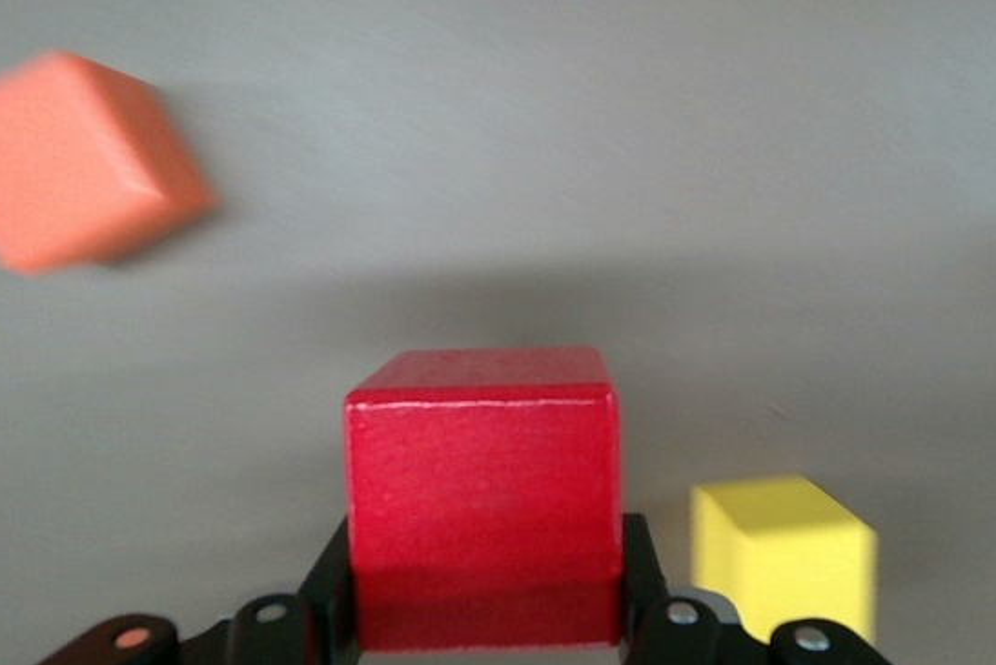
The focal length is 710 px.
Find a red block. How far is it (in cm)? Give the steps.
Pixel: (483, 452)
Endpoints: (350, 503), (619, 494)
Apparent size = √((619 - 350)² + (503 - 494)²) = 269 px
Physical size ≈ 5.0 cm
Distance = focal length · physical size / apparent size = 710 · 5.0 / 269 = 13.2 cm
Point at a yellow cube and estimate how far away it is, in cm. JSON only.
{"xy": [778, 547], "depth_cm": 24.9}
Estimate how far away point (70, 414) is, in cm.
25.6
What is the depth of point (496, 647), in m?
0.13
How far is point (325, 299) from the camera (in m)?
0.26
